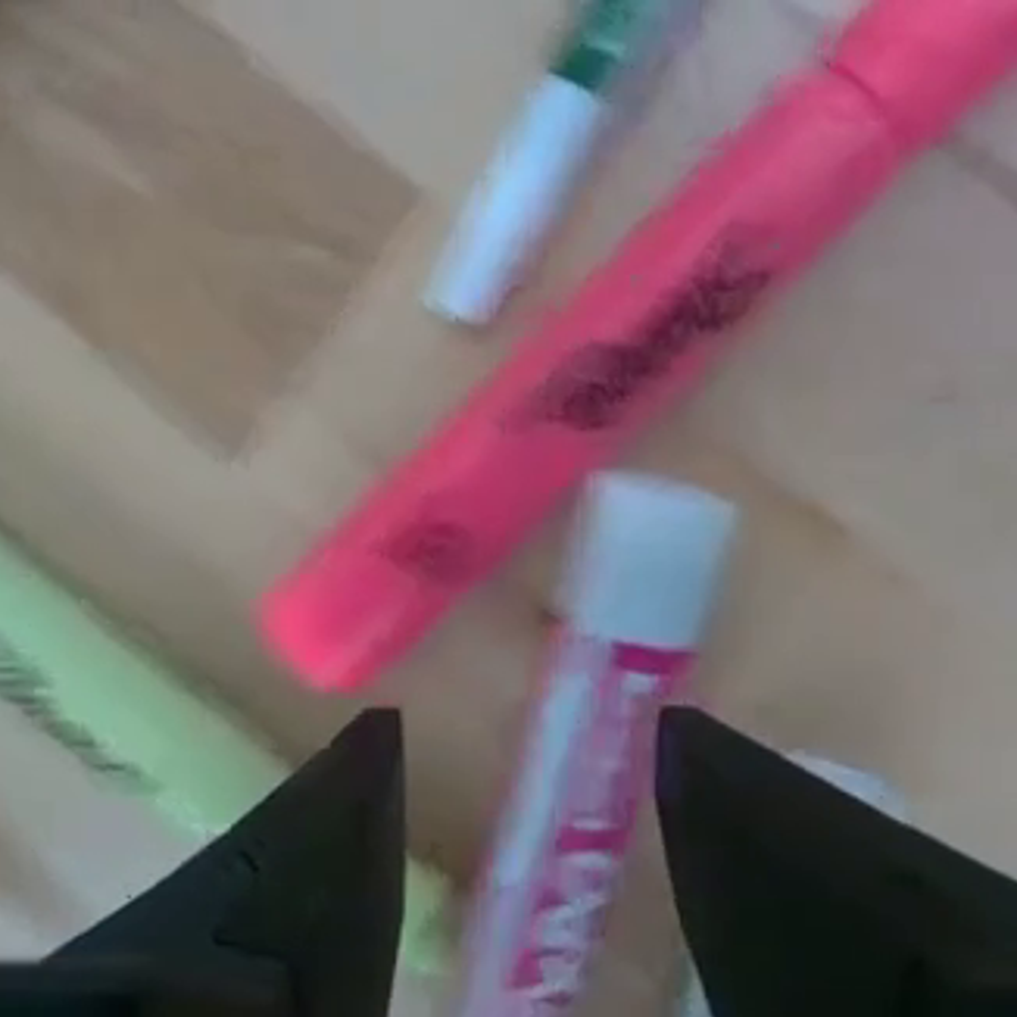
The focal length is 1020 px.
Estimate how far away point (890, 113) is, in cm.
10.6
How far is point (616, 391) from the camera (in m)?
0.118
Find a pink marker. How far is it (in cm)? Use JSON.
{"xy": [563, 859], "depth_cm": 12.9}
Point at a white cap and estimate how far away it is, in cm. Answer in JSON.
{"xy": [647, 563], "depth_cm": 11.9}
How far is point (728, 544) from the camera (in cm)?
13.2
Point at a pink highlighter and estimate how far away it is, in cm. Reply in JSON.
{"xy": [647, 313], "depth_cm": 11.4}
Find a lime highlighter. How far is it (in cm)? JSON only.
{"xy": [10, 662], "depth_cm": 14.0}
